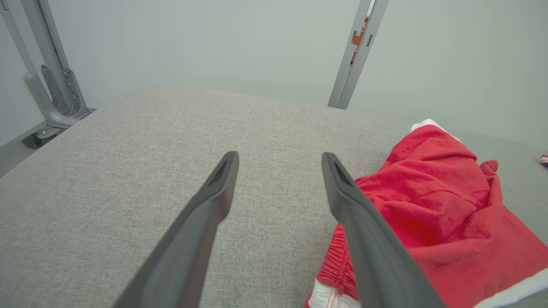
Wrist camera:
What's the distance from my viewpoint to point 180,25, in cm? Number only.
65.7

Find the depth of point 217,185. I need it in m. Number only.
0.081

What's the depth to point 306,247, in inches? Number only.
7.6

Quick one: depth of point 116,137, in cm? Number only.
28.3

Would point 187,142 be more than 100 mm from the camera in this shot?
Yes

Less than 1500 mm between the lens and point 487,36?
Yes

